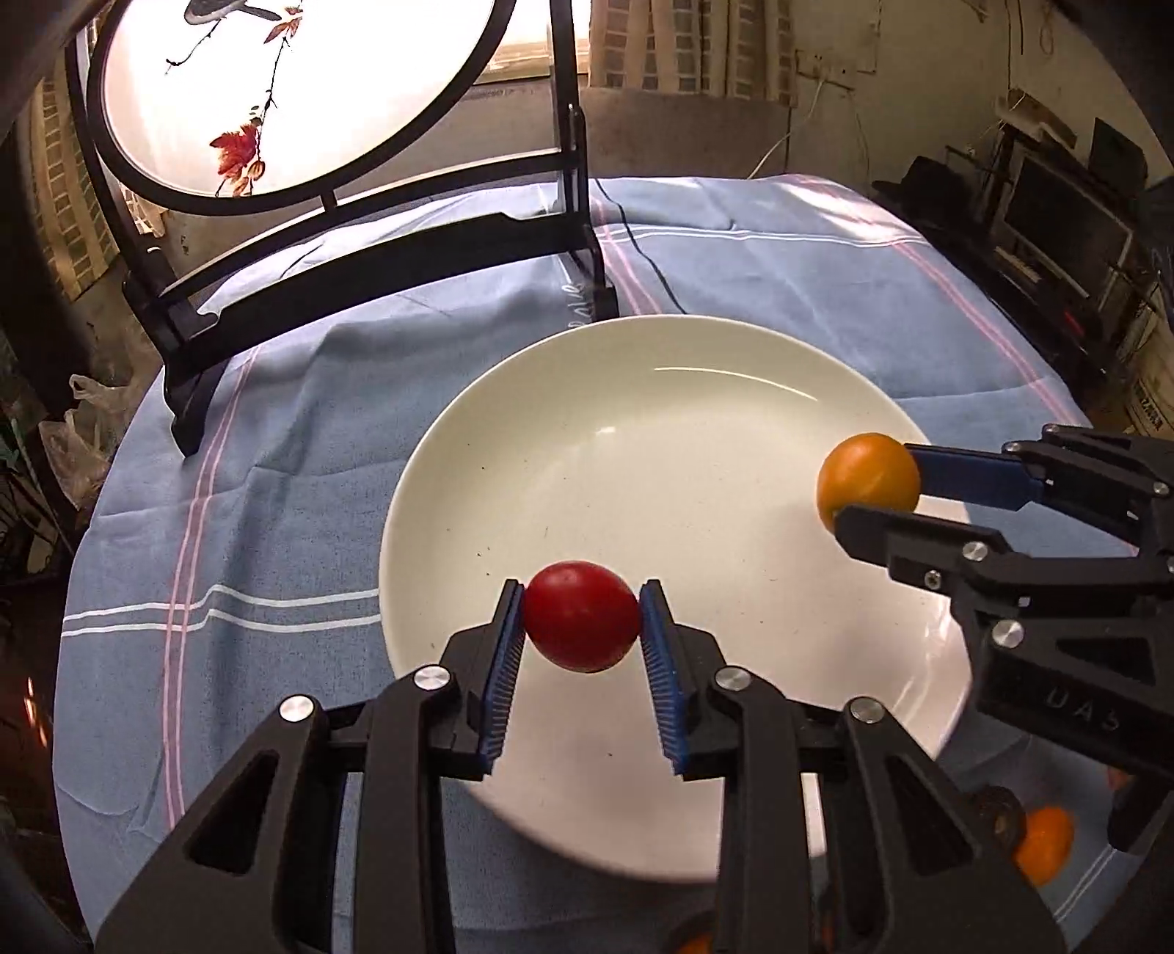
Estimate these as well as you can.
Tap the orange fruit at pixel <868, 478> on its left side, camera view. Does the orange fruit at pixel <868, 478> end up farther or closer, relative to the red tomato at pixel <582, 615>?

farther

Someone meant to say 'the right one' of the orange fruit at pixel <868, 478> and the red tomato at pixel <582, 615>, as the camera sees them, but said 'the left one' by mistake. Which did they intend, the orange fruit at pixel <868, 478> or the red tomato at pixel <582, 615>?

the orange fruit

